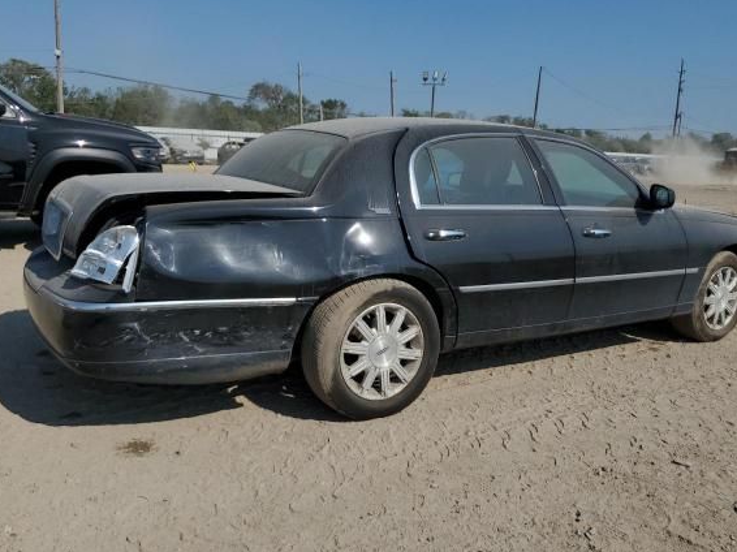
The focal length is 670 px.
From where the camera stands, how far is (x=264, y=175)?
3842mm

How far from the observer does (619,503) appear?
9.02 feet

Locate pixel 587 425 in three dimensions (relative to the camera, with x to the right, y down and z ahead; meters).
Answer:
(1.15, 0.78, 3.48)

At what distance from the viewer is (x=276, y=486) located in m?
2.82

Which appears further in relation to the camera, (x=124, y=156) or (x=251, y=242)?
(x=124, y=156)

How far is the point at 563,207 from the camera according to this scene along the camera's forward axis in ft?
13.2

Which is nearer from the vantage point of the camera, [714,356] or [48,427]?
[48,427]

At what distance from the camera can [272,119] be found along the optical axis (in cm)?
6465

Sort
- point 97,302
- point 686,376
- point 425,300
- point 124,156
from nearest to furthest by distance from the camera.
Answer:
point 97,302
point 425,300
point 686,376
point 124,156

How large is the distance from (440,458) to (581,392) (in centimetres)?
126

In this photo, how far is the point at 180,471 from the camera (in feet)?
9.50

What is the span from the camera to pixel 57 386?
145 inches

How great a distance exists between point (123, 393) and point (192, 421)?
0.52 metres

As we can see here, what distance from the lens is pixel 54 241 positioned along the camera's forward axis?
11.6ft

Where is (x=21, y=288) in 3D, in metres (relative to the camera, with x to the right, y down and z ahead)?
(-2.89, 0.10, 5.65)

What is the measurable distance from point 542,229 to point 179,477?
236cm

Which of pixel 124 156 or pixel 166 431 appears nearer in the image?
pixel 166 431

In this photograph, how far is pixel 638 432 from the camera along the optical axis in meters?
3.40

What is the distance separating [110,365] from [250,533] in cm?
97

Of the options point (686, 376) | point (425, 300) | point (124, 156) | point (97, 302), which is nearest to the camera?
point (97, 302)

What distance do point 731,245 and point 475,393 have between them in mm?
2524

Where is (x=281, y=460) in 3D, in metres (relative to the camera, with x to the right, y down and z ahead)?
(-0.39, 0.82, 3.02)

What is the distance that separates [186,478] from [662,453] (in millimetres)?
2197
